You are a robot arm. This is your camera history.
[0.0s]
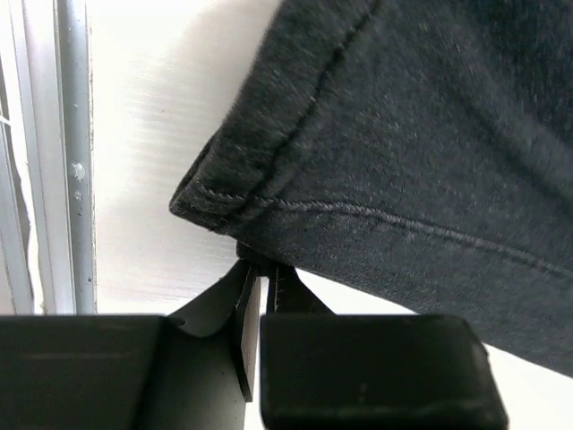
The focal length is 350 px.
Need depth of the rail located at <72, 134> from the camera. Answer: 0.117 m
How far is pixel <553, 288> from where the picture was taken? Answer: 0.151 m
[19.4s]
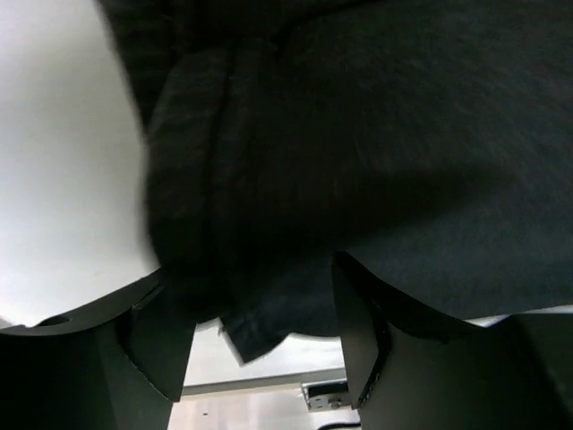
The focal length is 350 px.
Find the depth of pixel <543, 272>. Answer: 0.182 m
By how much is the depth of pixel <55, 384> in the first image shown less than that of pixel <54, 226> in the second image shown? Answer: 0.108 m
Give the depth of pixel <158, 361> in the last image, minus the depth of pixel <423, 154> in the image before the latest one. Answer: -0.020 m
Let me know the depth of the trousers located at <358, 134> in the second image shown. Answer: 0.113 m
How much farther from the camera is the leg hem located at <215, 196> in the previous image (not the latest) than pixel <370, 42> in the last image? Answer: 0.024 m
